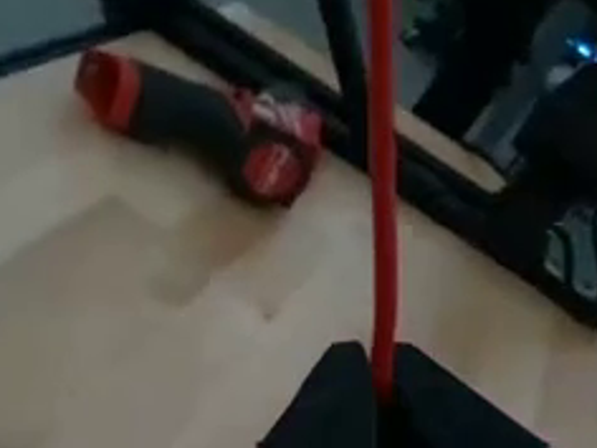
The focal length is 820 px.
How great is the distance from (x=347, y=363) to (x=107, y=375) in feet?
1.037

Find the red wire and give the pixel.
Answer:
[373,82]

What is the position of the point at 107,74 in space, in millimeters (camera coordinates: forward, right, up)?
(547, -127, 99)

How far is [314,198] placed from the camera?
61.2cm

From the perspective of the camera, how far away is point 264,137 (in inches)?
21.53

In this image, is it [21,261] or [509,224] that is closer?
[21,261]

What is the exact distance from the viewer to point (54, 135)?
52.1 cm

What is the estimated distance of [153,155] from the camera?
1.824ft

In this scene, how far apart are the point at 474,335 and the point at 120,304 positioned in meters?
0.260

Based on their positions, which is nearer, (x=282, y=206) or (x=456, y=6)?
(x=282, y=206)

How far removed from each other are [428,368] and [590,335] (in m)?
0.605

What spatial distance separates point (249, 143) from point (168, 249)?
0.338ft

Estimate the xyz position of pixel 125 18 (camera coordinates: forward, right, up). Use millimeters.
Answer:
(699, -147, 173)

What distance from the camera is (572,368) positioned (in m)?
0.597

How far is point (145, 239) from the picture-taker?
0.484 meters

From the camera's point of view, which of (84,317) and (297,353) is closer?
(84,317)

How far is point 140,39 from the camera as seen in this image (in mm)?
687

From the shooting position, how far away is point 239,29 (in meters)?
0.741
